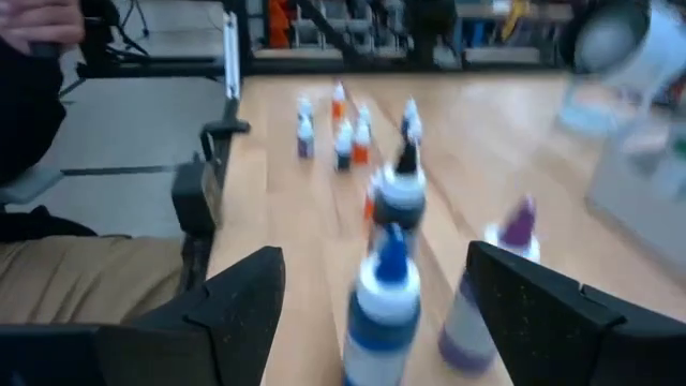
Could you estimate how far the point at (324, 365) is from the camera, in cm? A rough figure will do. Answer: about 22 cm
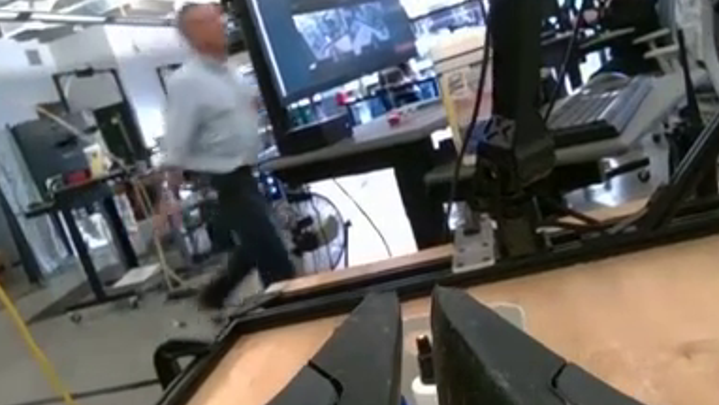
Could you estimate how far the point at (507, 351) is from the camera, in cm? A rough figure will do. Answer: about 8 cm
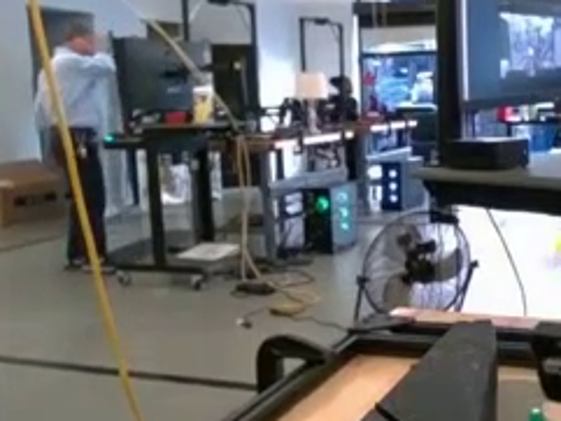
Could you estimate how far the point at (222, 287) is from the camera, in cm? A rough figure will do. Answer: about 426 cm
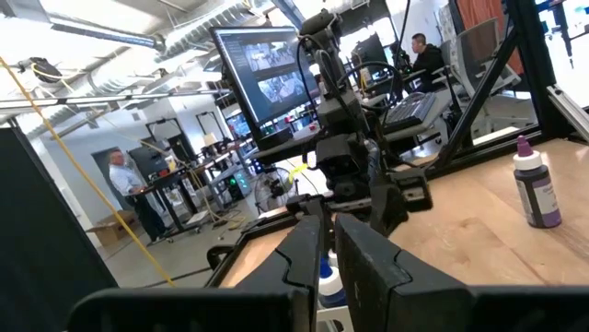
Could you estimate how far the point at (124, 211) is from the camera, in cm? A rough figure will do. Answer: about 478 cm
